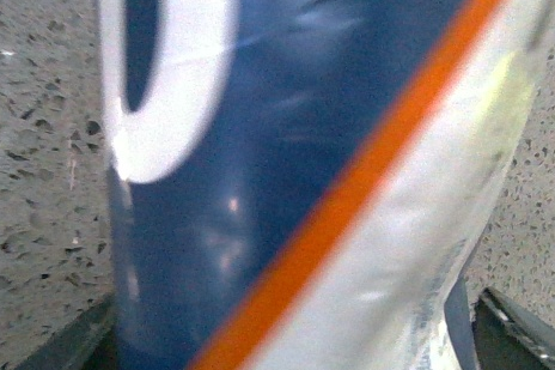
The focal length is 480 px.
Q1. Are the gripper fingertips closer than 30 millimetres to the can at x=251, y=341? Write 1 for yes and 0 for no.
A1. 1

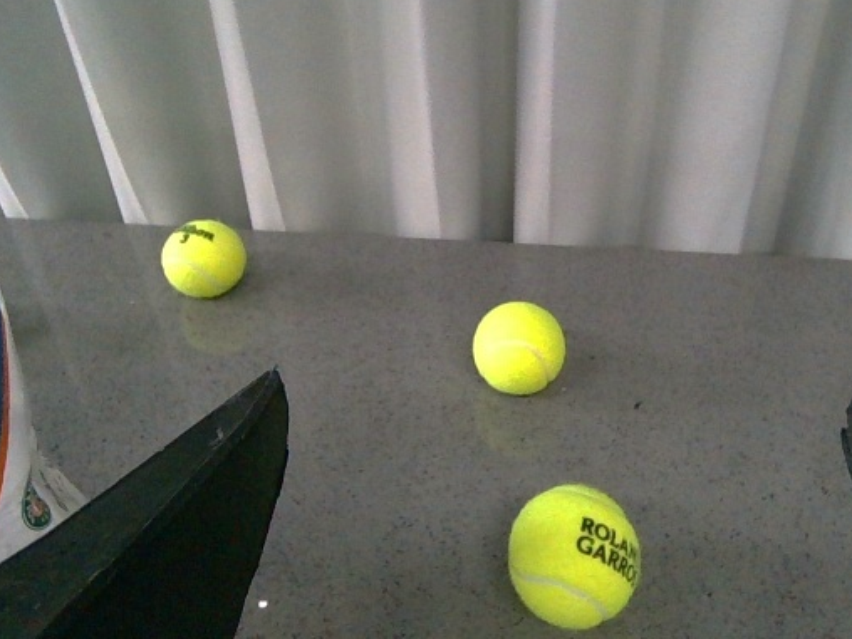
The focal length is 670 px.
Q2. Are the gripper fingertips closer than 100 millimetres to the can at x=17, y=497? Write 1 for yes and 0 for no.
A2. 0

